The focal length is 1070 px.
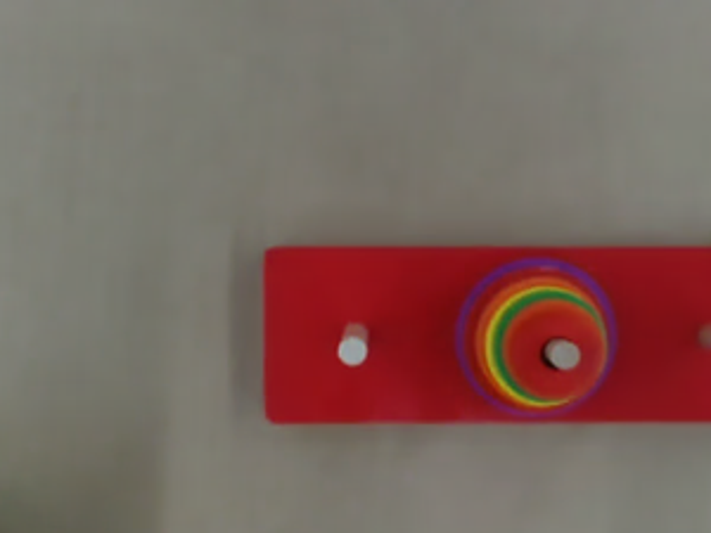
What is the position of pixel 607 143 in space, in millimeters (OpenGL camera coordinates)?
(86, 42, -361)

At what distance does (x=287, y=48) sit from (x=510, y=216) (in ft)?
0.307

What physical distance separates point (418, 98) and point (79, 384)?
14.9cm

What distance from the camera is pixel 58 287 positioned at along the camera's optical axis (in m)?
0.364

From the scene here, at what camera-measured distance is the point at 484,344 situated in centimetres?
32.3

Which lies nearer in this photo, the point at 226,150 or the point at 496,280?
the point at 496,280

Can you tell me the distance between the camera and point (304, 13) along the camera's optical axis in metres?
0.362

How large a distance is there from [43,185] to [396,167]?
0.385 ft

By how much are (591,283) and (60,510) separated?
0.636ft

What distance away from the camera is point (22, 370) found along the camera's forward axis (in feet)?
1.196

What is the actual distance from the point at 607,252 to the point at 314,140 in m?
0.105

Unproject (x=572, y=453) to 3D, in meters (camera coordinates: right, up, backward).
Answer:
(0.075, -0.064, -0.363)

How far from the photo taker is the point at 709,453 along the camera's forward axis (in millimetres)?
363

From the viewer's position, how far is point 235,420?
364 millimetres

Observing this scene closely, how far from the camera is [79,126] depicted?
36.3cm

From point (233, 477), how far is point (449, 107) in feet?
0.477

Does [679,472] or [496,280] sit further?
[679,472]

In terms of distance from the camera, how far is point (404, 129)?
1.187ft

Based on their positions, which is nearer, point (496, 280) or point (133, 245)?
point (496, 280)

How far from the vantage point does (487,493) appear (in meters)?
0.364

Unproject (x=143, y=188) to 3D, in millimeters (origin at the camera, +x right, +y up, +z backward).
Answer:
(-71, 26, -363)
